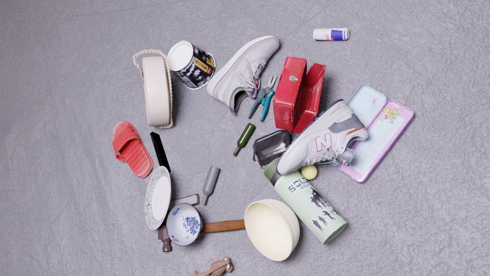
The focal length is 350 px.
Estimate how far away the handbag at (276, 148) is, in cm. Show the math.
Edges: (253, 160), (293, 133)
Actual size parallel to the image plane ≈ 13.0 cm
Size in pixels = sqrt((293 - 253)^2 + (160 - 133)^2) = 48 px
Depth = focal length * actual size / size in pixels = 350 * 13.0 / 48 = 94.8 cm
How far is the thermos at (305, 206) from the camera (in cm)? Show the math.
Edges: (268, 163), (337, 236)
Actual size parallel to the image plane ≈ 24.3 cm
Size in pixels = sqrt((337 - 268)^2 + (236 - 163)^2) = 100 px
Depth = focal length * actual size / size in pixels = 350 * 24.3 / 100 = 85.0 cm
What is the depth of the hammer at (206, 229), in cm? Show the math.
Edges: (163, 244), (244, 219)
Actual size parallel to the image plane ≈ 23.6 cm
Size in pixels = sqrt((244 - 163)^2 + (244 - 219)^2) = 85 px
Depth = focal length * actual size / size in pixels = 350 * 23.6 / 85 = 97.2 cm
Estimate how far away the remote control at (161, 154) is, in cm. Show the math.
Edges: (156, 133), (169, 172)
Actual size parallel to the image plane ≈ 13.3 cm
Size in pixels = sqrt((169 - 156)^2 + (172 - 133)^2) = 41 px
Depth = focal length * actual size / size in pixels = 350 * 13.3 / 41 = 113.5 cm
